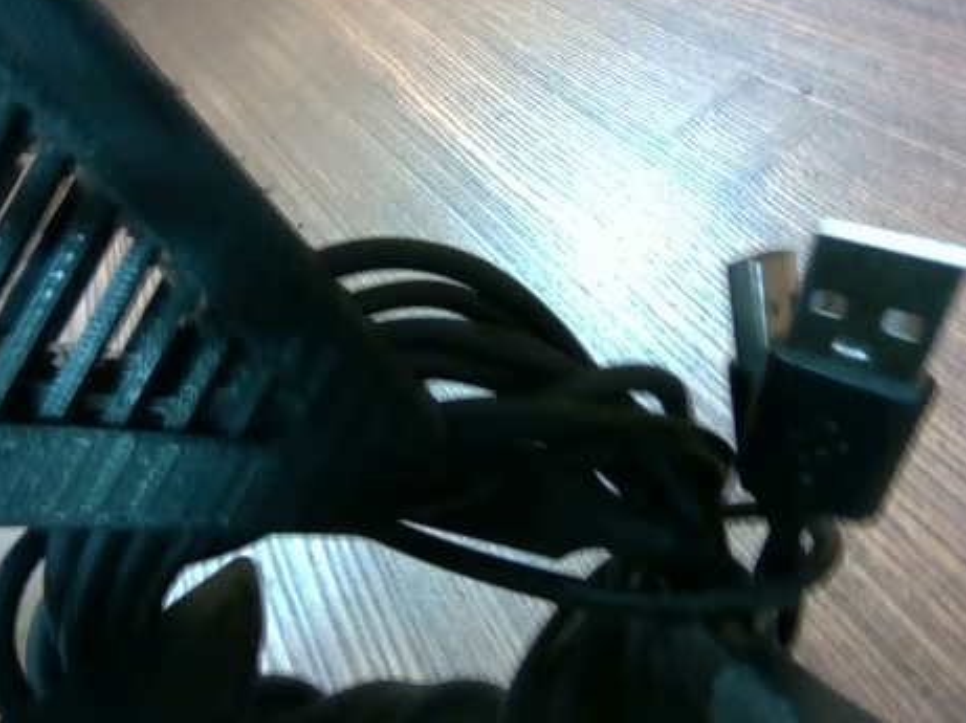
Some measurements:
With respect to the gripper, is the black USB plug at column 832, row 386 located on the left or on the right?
right
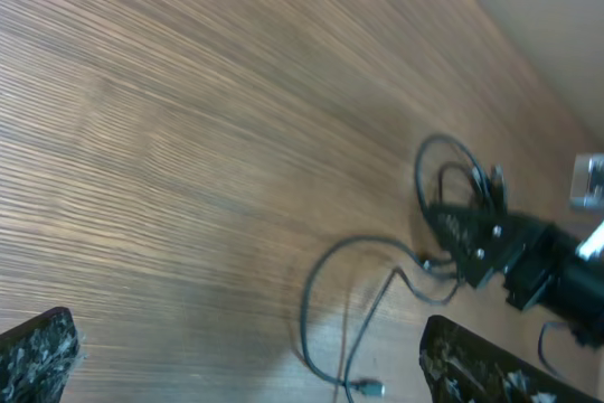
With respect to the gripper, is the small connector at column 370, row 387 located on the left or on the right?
right
